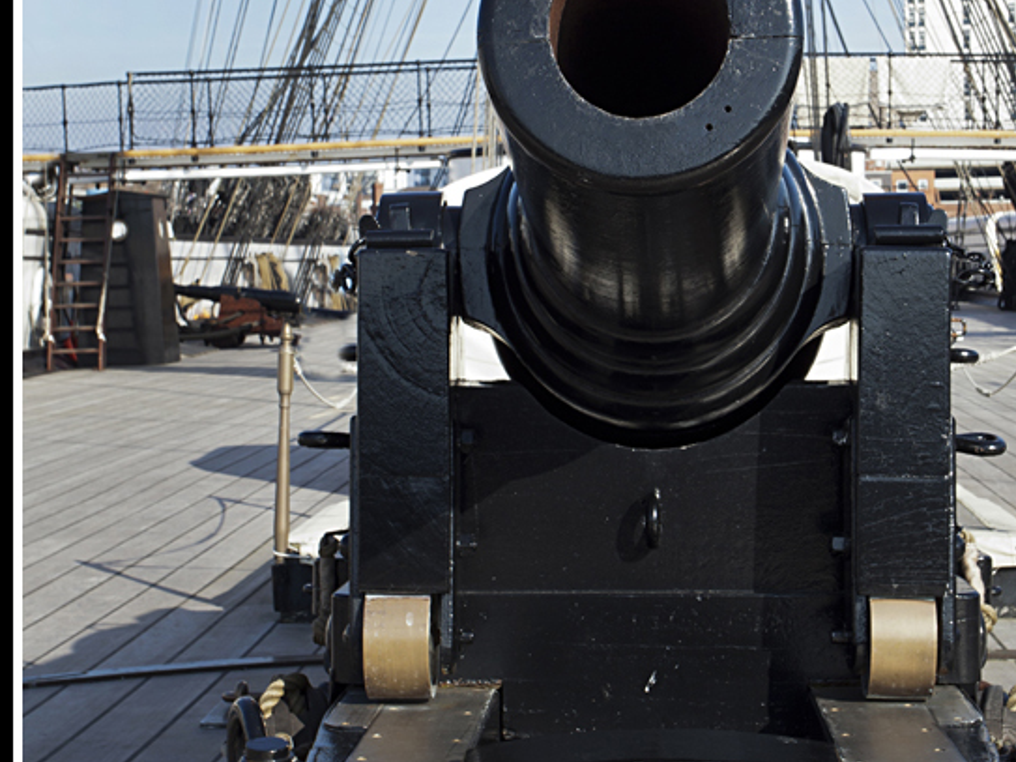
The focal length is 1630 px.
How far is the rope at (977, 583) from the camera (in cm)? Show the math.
Edges: (970, 531), (984, 631)
True size ≈ 20.8 cm
Apparent size = sqrt((984 - 970)^2 + (631 - 531)^2) = 101 px
Distance = focal length * true size / apparent size = 1630 * 20.8 / 101 = 335.7 cm
